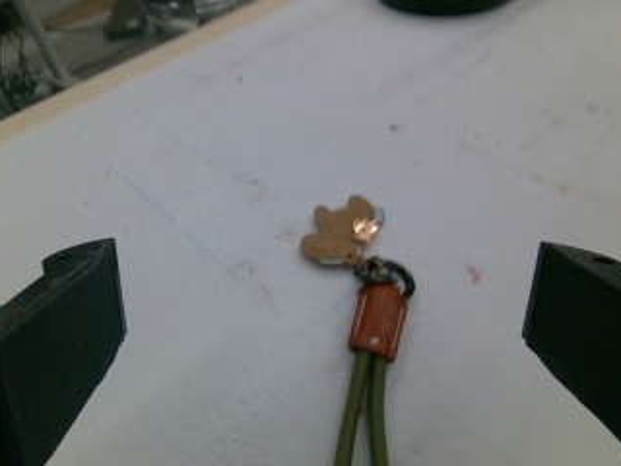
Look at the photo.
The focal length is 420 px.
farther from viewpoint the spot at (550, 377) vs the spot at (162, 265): The spot at (162, 265)
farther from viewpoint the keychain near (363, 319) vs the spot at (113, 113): The spot at (113, 113)
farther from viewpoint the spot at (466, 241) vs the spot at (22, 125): The spot at (22, 125)
